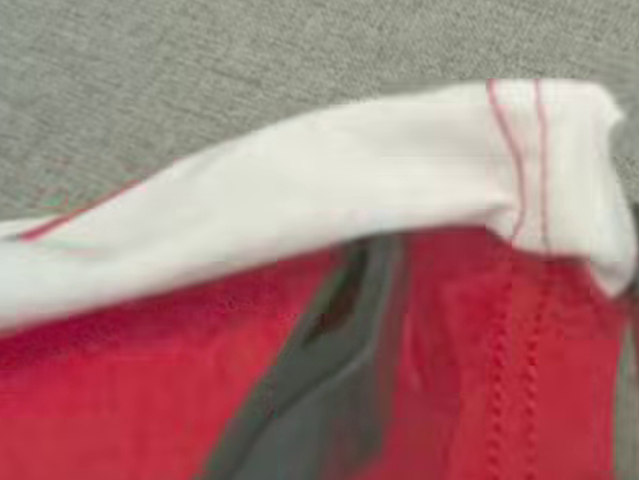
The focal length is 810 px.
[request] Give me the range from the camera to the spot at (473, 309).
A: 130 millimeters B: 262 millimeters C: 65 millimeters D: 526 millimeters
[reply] A
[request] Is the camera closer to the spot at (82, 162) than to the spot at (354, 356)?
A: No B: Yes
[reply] A
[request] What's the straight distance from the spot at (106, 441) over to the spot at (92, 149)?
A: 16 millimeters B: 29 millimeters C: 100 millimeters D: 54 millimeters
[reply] D
